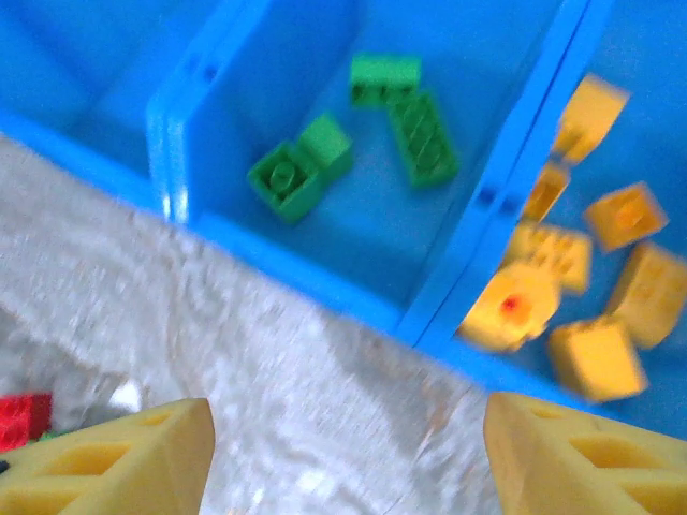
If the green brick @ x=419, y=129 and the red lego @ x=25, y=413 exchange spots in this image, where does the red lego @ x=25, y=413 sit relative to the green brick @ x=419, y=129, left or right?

right

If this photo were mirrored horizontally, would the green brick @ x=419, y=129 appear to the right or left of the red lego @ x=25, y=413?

left

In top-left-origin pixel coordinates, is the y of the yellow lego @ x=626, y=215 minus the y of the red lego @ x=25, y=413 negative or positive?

negative

